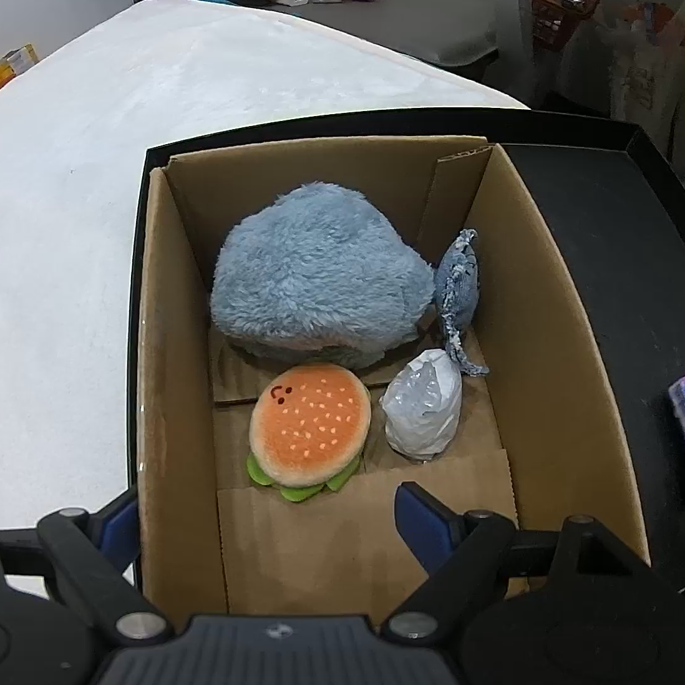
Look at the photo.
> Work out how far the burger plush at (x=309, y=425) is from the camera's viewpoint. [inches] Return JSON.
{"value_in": 7.6}
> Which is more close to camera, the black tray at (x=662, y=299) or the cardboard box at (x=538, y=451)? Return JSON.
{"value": "cardboard box"}
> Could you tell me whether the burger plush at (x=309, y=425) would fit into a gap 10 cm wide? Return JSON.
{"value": true}
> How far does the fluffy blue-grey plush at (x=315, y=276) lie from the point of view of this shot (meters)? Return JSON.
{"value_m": 0.173}
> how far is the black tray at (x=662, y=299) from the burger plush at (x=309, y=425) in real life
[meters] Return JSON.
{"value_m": 0.276}
